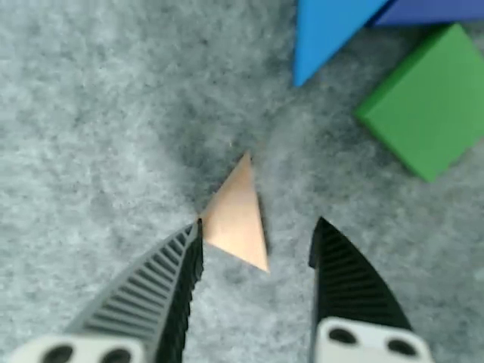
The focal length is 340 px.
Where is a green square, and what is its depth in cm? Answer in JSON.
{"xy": [427, 103], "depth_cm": 10.2}
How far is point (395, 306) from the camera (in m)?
0.08
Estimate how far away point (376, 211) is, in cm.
12.7
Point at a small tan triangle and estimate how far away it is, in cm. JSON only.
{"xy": [236, 216], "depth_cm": 12.5}
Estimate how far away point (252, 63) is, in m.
0.10
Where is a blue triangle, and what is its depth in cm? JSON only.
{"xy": [333, 30], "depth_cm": 9.3}
